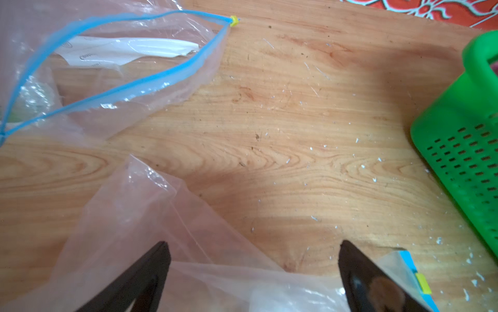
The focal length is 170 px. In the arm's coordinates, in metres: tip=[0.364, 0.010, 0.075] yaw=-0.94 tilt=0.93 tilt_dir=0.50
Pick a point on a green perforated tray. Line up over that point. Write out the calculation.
Green perforated tray: pixel (455, 129)
Where the gripper would land: (240, 247)
Error right in the picture ≈ 0.213 m
Error up in the picture ≈ 0.100 m
Picture right, in the arm's axes = (cos(yaw), sin(yaw)) = (cos(-0.94), sin(-0.94)) = (0.590, -0.808)
Picture up, in the arm's axes = (-sin(yaw), cos(yaw)) = (0.808, 0.590)
Move = error right * picture right + error up * picture up = 0.213 * (0.590, -0.808) + 0.100 * (0.808, 0.590) = (0.206, -0.113) m
Goal = tip + move = (0.364, 0.010) + (0.206, -0.113) = (0.570, -0.103) m
Distance to move = sqrt(0.206^2 + (-0.113)^2) = 0.235 m
Lined up to begin with (within 0.02 m)? 0.235 >= 0.02, so no
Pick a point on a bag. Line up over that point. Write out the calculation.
Bag: pixel (97, 62)
Where the gripper would land: (240, 247)
Error right in the picture ≈ -0.165 m
Error up in the picture ≈ 0.173 m
Picture right, in the arm's axes = (cos(yaw), sin(yaw)) = (cos(-0.94), sin(-0.94)) = (0.590, -0.808)
Picture up, in the arm's axes = (-sin(yaw), cos(yaw)) = (0.808, 0.590)
Move = error right * picture right + error up * picture up = -0.165 * (0.590, -0.808) + 0.173 * (0.808, 0.590) = (0.042, 0.235) m
Goal = tip + move = (0.364, 0.010) + (0.042, 0.235) = (0.406, 0.245) m
Distance to move = sqrt(0.042^2 + 0.235^2) = 0.239 m
Lined up to begin with (within 0.02 m)? 0.239 >= 0.02, so no
